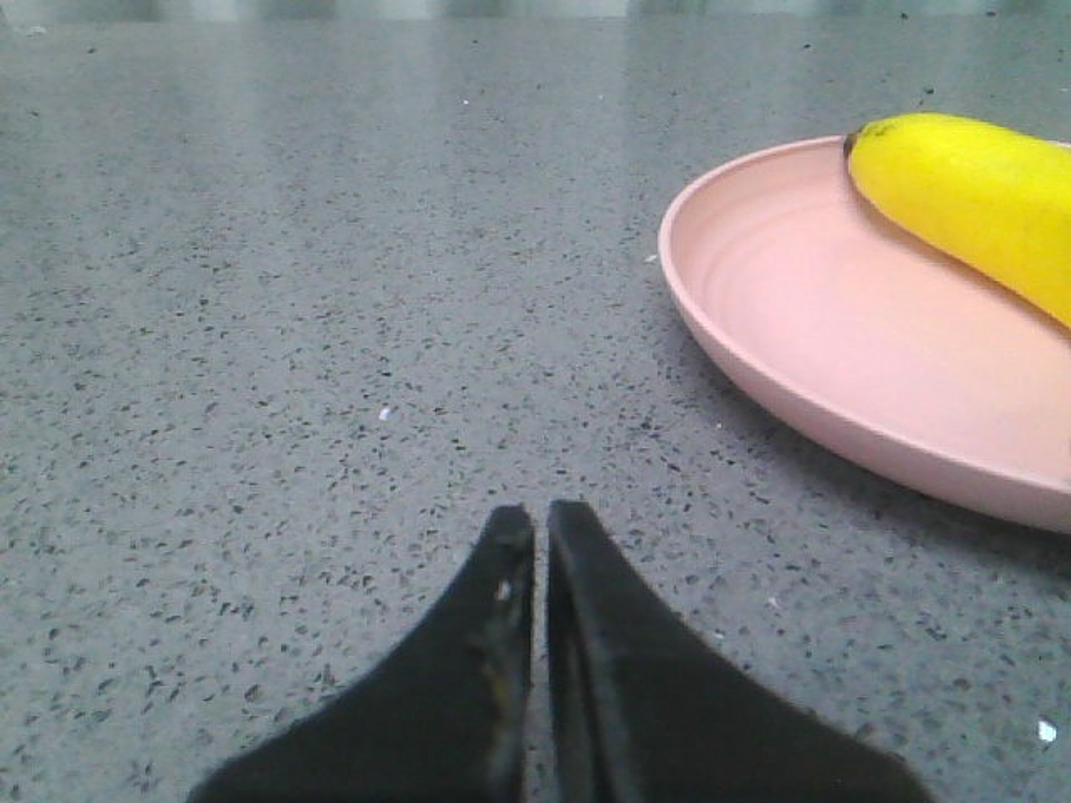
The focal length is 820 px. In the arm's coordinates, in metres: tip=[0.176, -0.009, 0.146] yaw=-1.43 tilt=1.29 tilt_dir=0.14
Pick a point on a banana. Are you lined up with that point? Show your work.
Banana: pixel (981, 191)
Going straight down, the gripper lands at: (522, 748)
Offset right in the picture ≈ 0.131 m
Offset up in the picture ≈ 0.152 m
Picture right, in the arm's axes = (cos(yaw), sin(yaw)) = (cos(-1.43), sin(-1.43)) = (0.140, -0.990)
Picture up, in the arm's axes = (-sin(yaw), cos(yaw)) = (0.990, 0.140)
Move = offset right · picture right + offset up · picture up = 0.131 · (0.140, -0.990) + 0.152 · (0.990, 0.140) = (0.169, -0.108) m
New position = tip + move = (0.176, -0.009) + (0.169, -0.108) = (0.345, -0.117) m
Length of the move = √(0.169² + (-0.108)²) = 0.201 m
Lined up (within 0.02 m)? 0.201 ≥ 0.02, so no
